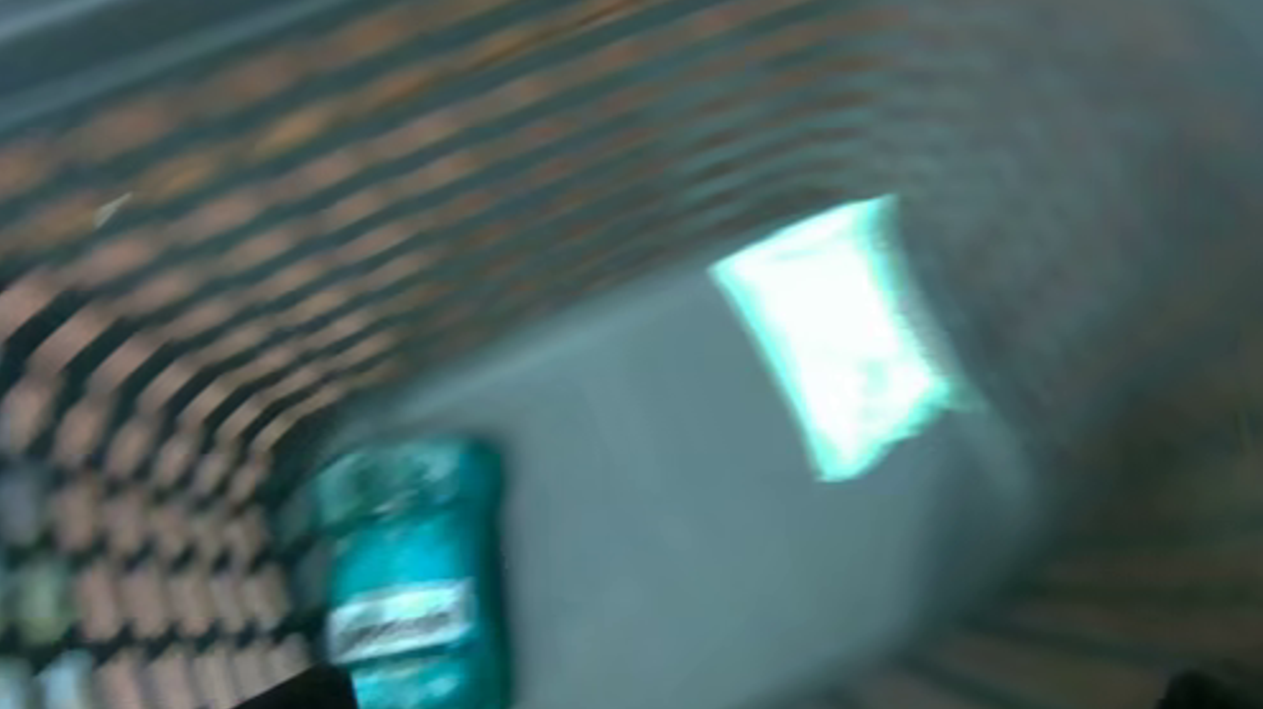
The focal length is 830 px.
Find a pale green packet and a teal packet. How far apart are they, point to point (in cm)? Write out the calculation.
Pale green packet: at (843, 335), depth: about 43.4 cm
Teal packet: at (409, 603), depth: about 36.2 cm
Gap in the image plane: about 23.4 cm
Depth gap = 43.4 - 36.2 = 7.2 cm
Straight-line distance = sqrt(gap in the image plane^2 + depth gap^2) = sqrt(23.4^2 + 7.2^2) = 24.5 cm
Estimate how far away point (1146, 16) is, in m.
0.251
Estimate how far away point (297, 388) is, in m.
0.375
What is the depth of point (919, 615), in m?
0.398
